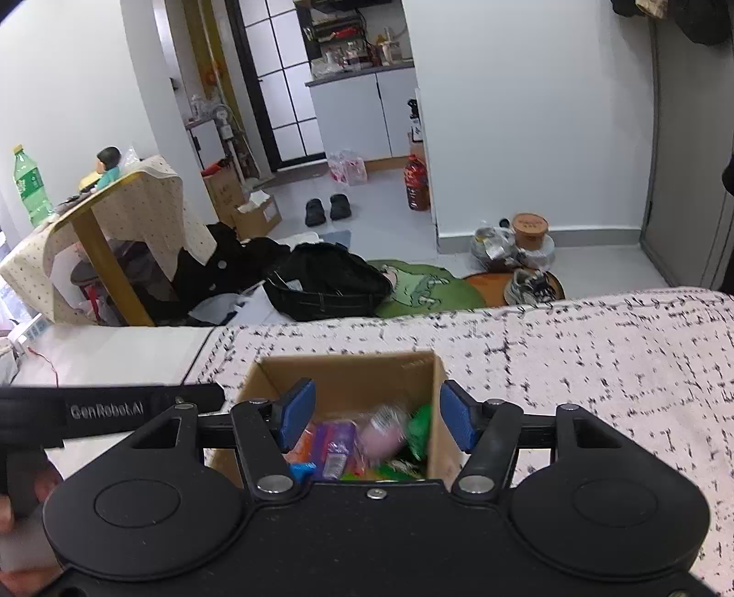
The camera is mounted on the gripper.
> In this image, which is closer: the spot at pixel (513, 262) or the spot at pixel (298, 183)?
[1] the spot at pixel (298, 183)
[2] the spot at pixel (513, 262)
2
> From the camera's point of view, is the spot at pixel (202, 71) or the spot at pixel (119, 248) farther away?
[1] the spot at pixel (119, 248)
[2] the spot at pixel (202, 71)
2
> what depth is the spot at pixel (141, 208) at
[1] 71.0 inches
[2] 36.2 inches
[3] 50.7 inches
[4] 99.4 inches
2
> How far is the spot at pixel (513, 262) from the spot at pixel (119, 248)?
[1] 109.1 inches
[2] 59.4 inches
2
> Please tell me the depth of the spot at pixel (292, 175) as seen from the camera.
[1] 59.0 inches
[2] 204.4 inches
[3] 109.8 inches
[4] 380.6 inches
3
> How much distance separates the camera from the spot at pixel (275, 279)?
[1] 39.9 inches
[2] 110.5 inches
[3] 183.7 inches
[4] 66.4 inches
1
